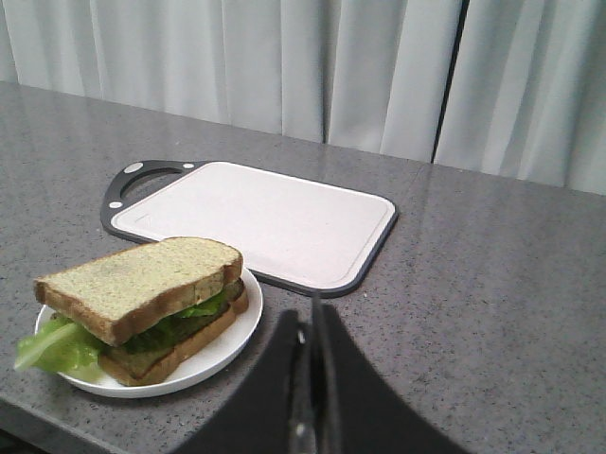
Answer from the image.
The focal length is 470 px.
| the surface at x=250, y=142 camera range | 841 millimetres |
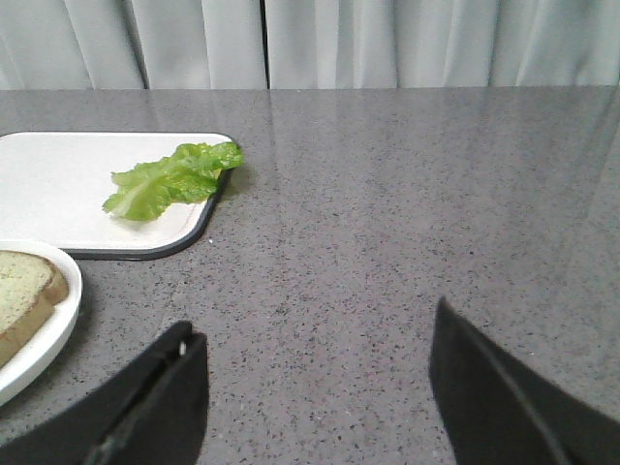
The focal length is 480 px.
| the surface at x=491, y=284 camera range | 367 millimetres |
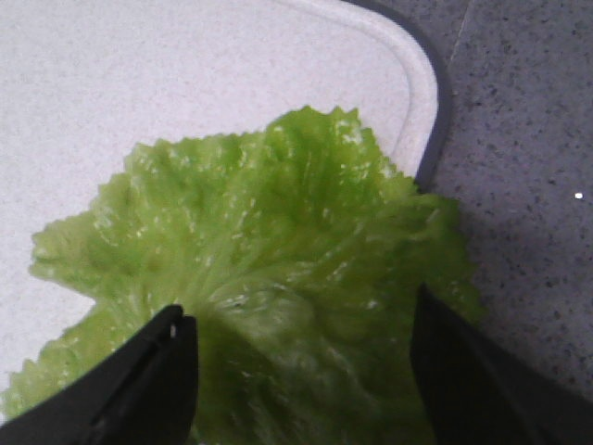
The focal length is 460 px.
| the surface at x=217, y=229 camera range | 138 millimetres |
